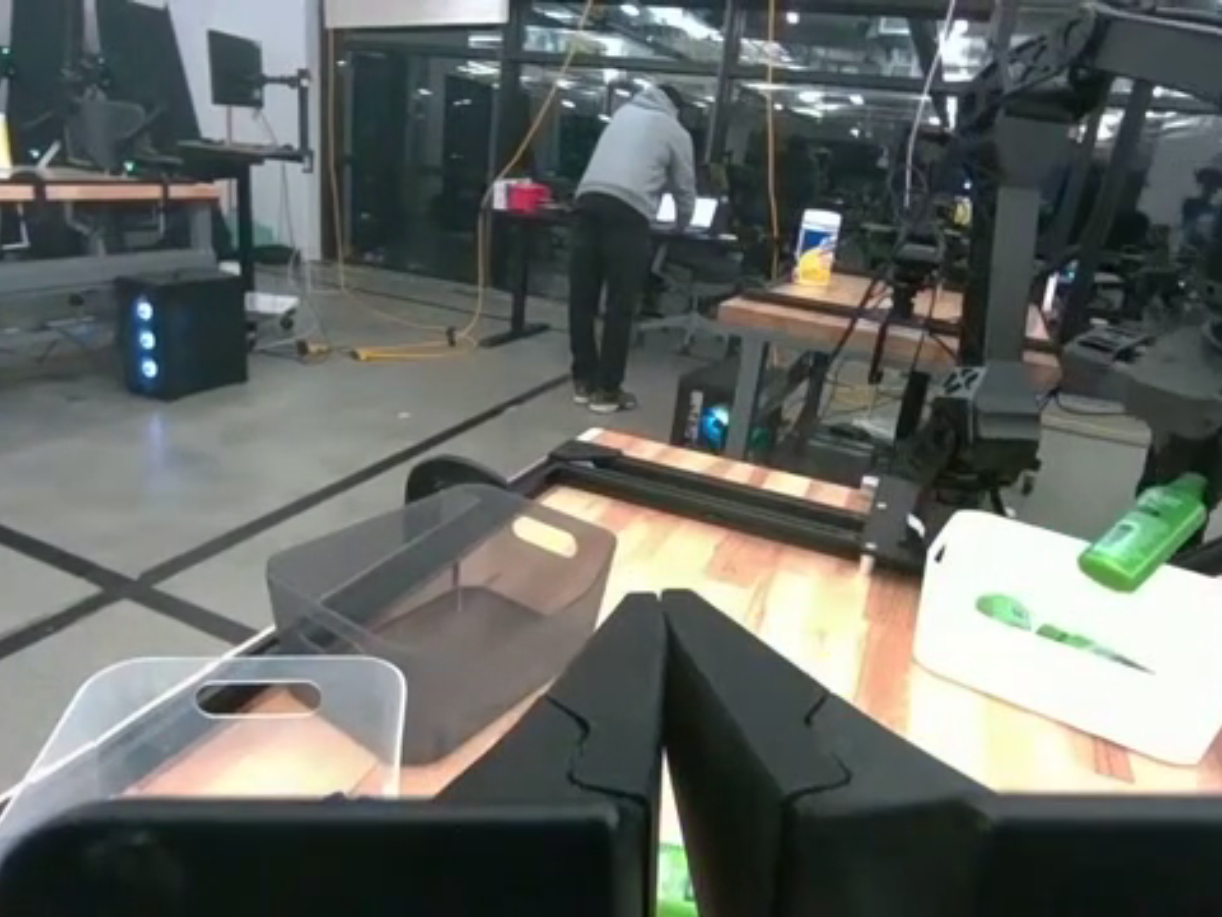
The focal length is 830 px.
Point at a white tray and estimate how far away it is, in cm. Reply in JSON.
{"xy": [1172, 625], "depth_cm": 57.6}
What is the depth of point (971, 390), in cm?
66.0
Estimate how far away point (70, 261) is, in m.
3.087
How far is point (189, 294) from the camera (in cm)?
318.1
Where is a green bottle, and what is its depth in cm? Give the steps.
Pixel: (1121, 561)
Opposite edges: (1100, 581), (1202, 478)
Apparent size = sqrt((1202 - 1100)^2 + (581 - 478)^2) = 145 px
Physical size: about 10.1 cm
Depth = focal length * physical size / apparent size = 830 * 10.1 / 145 = 57.8 cm
